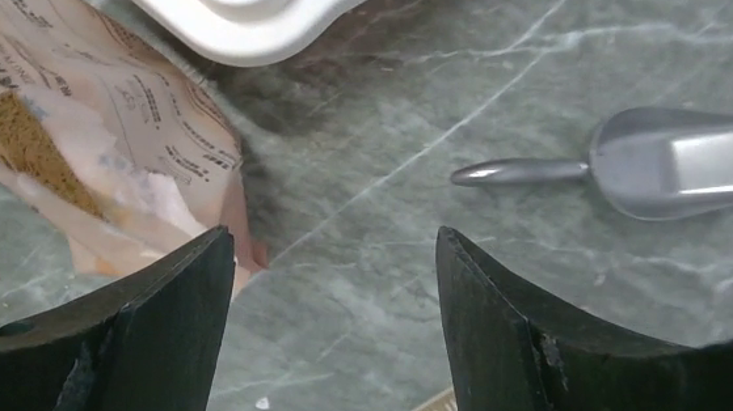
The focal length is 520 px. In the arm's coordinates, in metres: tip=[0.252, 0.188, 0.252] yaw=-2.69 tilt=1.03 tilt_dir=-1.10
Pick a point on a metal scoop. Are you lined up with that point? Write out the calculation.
Metal scoop: pixel (664, 164)
Spot straight below the gripper: (359, 247)
Error right in the picture ≈ 0.218 m
Error up in the picture ≈ 0.059 m
Picture right, in the arm's axes = (cos(yaw), sin(yaw)) = (cos(-2.69), sin(-2.69)) = (-0.900, -0.436)
Picture up, in the arm's axes = (-sin(yaw), cos(yaw)) = (0.436, -0.900)
Move = error right × picture right + error up × picture up = 0.218 × (-0.900, -0.436) + 0.059 × (0.436, -0.900) = (-0.170, -0.148) m
New position = tip + move = (0.252, 0.188) + (-0.170, -0.148) = (0.082, 0.040) m
Length of the move = √((-0.170)² + (-0.148)²) = 0.225 m
Lined up (within 0.02 m)? 0.225 ≥ 0.02, so no
